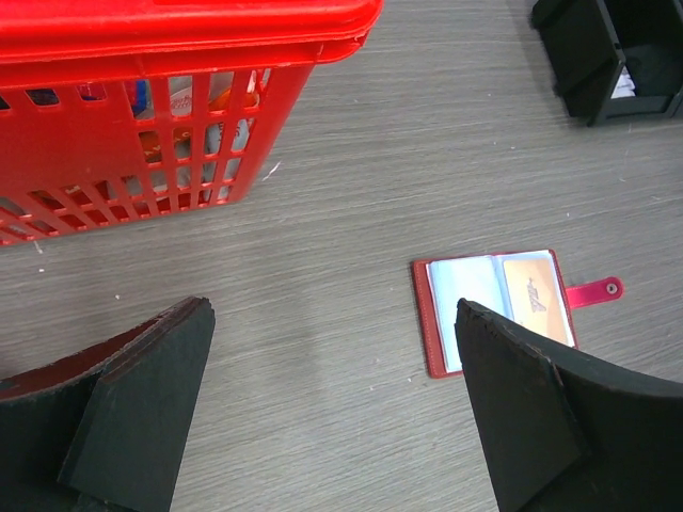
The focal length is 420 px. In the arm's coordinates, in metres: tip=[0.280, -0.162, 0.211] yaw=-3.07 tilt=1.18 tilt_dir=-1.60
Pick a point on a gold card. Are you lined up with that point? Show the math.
Gold card: pixel (537, 303)
Spot straight below the gripper: (275, 349)
Error right in the image ~ 0.242 m
Error up in the image ~ 0.046 m
Image right, in the arm's axes = (cos(yaw), sin(yaw)) = (cos(-3.07), sin(-3.07)) = (-0.997, -0.072)
Image up, in the arm's axes = (-sin(yaw), cos(yaw)) = (0.072, -0.997)
Move = error right * image right + error up * image up = 0.242 * (-0.997, -0.072) + 0.046 * (0.072, -0.997) = (-0.238, -0.063) m
Goal = tip + move = (0.280, -0.162) + (-0.238, -0.063) = (0.042, -0.225) m
Length of the move = sqrt((-0.238)**2 + (-0.063)**2) = 0.246 m
Lined up (within 0.02 m)? 0.246 >= 0.02, so no
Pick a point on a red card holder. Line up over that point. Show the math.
Red card holder: pixel (605, 290)
Spot straight below the gripper: (275, 349)
Error right in the image ~ 0.304 m
Error up in the image ~ 0.057 m
Image right, in the arm's axes = (cos(yaw), sin(yaw)) = (cos(-3.07), sin(-3.07)) = (-0.997, -0.072)
Image up, in the arm's axes = (-sin(yaw), cos(yaw)) = (0.072, -0.997)
Move = error right * image right + error up * image up = 0.304 * (-0.997, -0.072) + 0.057 * (0.072, -0.997) = (-0.299, -0.079) m
Goal = tip + move = (0.280, -0.162) + (-0.299, -0.079) = (-0.019, -0.241) m
Length of the move = sqrt((-0.299)**2 + (-0.079)**2) = 0.309 m
Lined up to begin with (within 0.02 m)? 0.309 >= 0.02, so no
